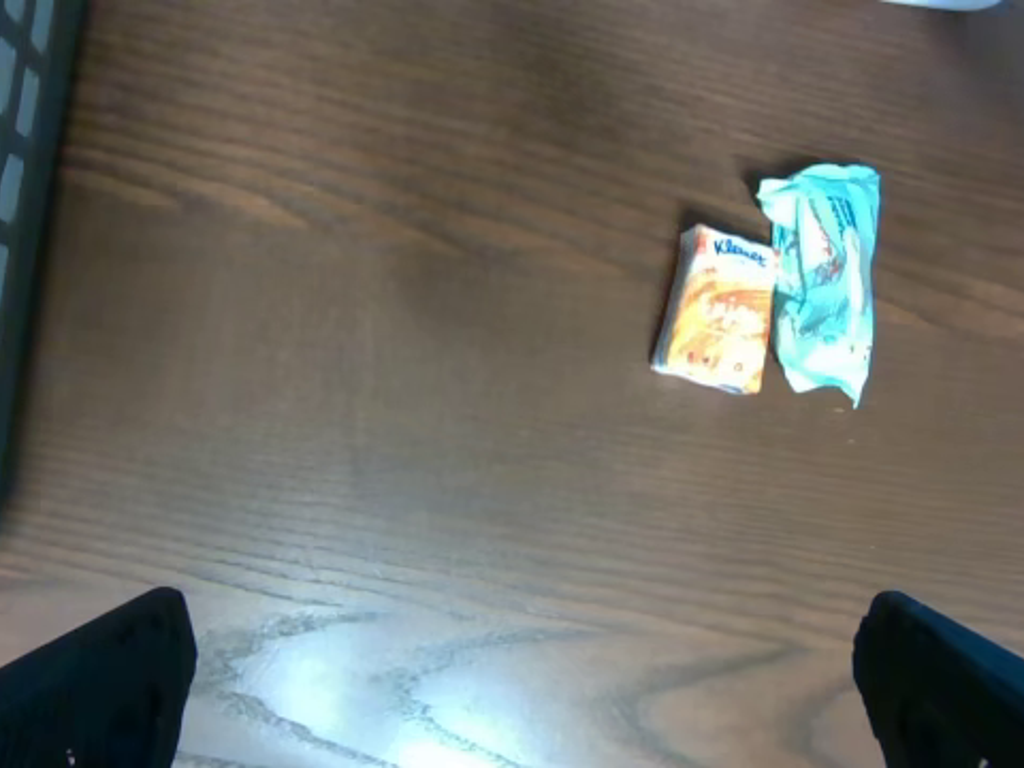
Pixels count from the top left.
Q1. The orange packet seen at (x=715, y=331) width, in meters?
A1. Something like 0.049 meters.

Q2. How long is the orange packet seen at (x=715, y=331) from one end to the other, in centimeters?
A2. 7.3 centimeters end to end.

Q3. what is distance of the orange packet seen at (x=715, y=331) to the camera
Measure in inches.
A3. 13.1 inches or so.

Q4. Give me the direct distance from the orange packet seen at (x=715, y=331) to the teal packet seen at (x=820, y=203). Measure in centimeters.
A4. Approximately 8.2 centimeters.

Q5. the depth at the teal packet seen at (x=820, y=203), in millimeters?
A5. Estimated at 338 millimeters.

